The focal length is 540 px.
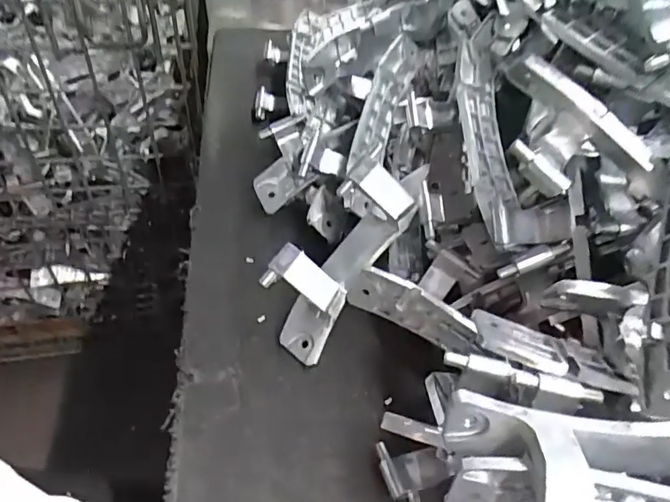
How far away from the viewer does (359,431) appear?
31.1 cm

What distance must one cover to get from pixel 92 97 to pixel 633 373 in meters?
0.669

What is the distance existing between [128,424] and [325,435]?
88.1 centimetres

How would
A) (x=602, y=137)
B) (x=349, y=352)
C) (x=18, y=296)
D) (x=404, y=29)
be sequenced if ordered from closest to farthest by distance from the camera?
(x=602, y=137) < (x=349, y=352) < (x=404, y=29) < (x=18, y=296)

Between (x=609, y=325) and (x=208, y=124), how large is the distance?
44.5 centimetres

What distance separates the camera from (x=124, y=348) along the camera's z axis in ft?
3.297

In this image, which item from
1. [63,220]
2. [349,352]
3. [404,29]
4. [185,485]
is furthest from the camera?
[63,220]

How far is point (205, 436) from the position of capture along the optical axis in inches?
12.11

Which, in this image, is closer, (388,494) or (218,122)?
(388,494)

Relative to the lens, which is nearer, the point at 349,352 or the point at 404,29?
the point at 349,352

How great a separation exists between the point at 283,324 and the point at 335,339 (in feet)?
0.117

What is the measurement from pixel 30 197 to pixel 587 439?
2.460ft

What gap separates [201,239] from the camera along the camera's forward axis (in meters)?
0.405

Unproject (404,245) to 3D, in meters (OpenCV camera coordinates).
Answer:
(0.047, -0.003, 0.364)

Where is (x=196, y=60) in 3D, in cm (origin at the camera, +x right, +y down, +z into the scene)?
(-16.2, -22.4, 63.2)

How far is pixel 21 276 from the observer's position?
2.753ft

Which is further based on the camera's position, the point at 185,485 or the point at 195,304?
the point at 195,304

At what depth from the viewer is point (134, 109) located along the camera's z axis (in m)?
0.687

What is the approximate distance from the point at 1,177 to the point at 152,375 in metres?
0.474

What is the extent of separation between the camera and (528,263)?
0.941 feet

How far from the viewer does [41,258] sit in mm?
828

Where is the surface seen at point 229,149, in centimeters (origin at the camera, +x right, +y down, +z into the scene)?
(-11.8, -11.3, 60.0)

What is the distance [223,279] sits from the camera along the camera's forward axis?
0.381 m
